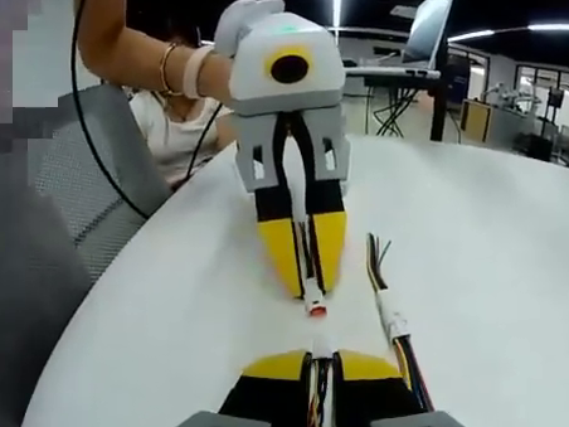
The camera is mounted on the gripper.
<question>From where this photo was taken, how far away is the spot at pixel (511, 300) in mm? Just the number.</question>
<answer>129</answer>
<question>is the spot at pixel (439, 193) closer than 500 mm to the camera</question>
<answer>Yes.</answer>
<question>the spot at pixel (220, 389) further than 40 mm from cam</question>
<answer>Yes.</answer>
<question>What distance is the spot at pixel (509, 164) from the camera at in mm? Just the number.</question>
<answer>399</answer>
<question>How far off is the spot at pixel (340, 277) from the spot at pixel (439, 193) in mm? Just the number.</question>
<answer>195</answer>
